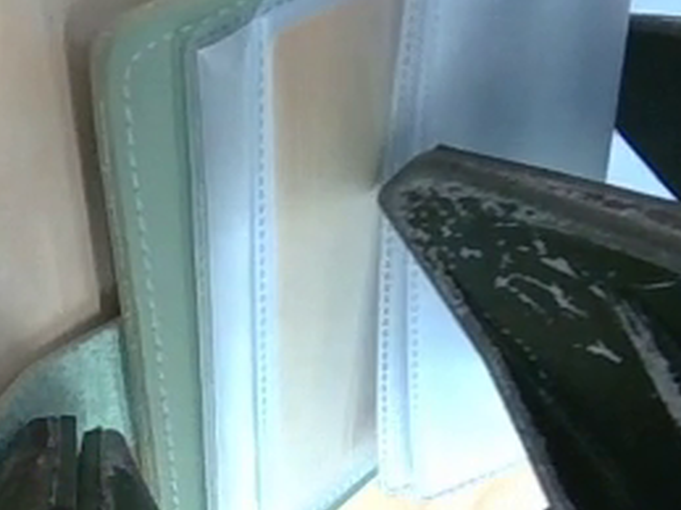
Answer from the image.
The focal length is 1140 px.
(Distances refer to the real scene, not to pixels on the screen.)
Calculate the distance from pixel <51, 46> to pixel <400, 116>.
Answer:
It's about 6.3 cm.
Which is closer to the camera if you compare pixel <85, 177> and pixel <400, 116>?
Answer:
Pixel <85, 177> is closer.
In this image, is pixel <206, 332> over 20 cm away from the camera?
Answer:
no
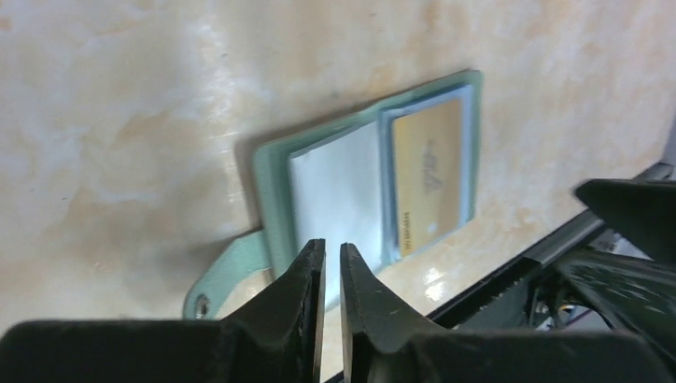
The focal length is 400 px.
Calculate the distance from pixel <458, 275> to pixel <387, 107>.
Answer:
It's about 17.0 cm.
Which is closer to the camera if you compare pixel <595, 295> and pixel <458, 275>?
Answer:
Pixel <595, 295> is closer.
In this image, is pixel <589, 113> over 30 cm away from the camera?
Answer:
yes
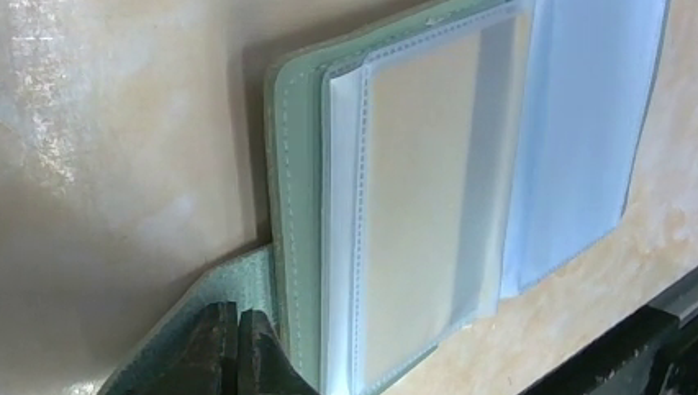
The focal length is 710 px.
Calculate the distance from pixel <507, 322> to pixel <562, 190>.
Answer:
It's about 5.5 cm.
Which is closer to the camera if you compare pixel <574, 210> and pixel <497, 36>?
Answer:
Pixel <497, 36> is closer.
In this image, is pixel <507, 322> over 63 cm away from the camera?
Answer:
no
